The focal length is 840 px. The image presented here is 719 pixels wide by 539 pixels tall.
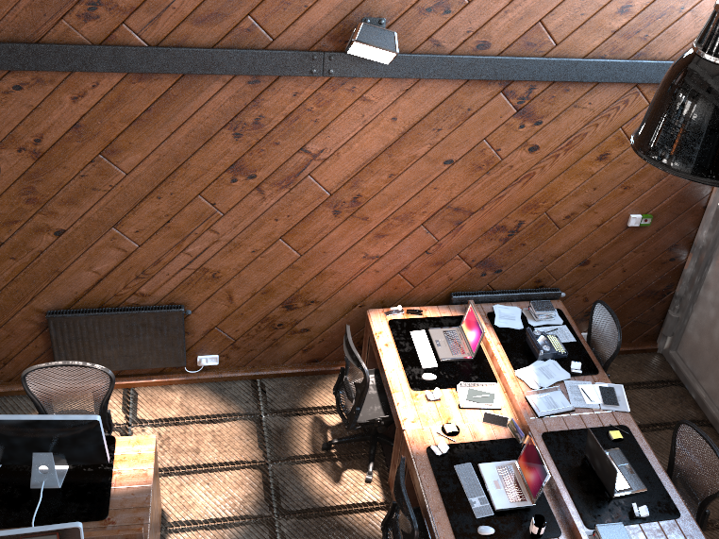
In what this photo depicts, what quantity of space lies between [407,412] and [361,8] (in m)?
2.79

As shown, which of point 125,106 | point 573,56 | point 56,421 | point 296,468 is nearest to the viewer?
point 56,421

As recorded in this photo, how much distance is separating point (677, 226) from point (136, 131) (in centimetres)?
452

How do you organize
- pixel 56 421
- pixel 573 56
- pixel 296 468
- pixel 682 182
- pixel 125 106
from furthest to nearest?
pixel 682 182 > pixel 296 468 > pixel 573 56 > pixel 125 106 > pixel 56 421

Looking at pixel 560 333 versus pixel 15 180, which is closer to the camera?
pixel 15 180

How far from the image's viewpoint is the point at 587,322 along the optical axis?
7622 millimetres

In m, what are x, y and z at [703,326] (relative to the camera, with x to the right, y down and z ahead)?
(3.08, 0.51, 7.34)

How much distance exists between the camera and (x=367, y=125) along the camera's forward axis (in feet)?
19.9

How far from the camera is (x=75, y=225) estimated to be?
6114 millimetres

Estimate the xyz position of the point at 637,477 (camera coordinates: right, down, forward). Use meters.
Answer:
(1.89, 1.41, 5.58)

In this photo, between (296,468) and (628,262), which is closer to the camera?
(296,468)

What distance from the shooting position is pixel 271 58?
18.4ft

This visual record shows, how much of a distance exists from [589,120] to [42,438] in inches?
174

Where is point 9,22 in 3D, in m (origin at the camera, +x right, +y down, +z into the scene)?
(-2.13, -1.51, 5.24)

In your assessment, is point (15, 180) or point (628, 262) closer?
point (15, 180)

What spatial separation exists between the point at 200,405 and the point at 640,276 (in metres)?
3.99

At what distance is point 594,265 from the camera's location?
723cm

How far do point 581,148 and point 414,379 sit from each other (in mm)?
2235

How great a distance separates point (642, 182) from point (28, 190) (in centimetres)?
470

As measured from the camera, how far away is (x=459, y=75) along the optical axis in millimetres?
5905

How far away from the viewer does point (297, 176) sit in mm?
6200

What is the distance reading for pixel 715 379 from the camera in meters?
7.19

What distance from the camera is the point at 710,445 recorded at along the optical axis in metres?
5.46
